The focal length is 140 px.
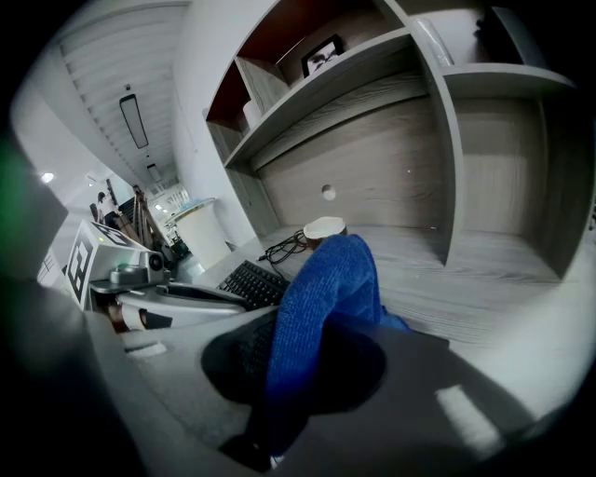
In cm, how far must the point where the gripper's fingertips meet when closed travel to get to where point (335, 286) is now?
4.5

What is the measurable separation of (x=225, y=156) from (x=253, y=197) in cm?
20.3

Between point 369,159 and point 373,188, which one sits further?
point 373,188

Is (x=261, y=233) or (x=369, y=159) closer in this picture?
(x=369, y=159)

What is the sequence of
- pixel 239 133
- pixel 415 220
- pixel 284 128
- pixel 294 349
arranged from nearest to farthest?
pixel 294 349 → pixel 415 220 → pixel 284 128 → pixel 239 133

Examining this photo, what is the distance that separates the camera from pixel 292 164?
44.1cm

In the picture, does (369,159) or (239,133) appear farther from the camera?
(239,133)

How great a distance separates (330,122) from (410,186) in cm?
23.7

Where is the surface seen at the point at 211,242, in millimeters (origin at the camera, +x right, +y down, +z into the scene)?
(-761, 36, 1102)

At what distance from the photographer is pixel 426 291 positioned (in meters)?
0.159

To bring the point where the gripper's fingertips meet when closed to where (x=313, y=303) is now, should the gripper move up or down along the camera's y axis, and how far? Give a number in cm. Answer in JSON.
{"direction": "up", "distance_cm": 1.8}

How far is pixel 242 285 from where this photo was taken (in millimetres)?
298

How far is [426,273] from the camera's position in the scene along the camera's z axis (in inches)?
7.12

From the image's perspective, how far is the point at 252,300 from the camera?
24.4 cm

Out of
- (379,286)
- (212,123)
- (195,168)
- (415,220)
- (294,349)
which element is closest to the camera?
(294,349)

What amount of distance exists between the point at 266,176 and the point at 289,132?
0.234m

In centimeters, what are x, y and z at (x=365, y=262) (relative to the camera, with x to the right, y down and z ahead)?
(4.9, 1.8, 9.9)

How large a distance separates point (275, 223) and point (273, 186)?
0.565 feet

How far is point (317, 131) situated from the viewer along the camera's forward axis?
1.012 feet

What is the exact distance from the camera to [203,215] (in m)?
1.024

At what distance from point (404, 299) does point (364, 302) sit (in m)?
0.124

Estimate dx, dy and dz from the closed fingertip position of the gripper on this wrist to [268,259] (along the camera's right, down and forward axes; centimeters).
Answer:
(-8.4, 0.9, 29.8)

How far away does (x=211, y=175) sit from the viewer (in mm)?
1134

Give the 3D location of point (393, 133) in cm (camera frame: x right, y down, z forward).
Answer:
(19.4, -21.7, 21.8)

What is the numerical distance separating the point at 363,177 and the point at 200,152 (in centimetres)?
148.1

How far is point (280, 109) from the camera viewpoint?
0.727ft

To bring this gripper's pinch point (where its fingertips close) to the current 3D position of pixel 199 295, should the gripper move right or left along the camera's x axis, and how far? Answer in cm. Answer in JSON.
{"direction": "left", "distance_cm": 8.4}
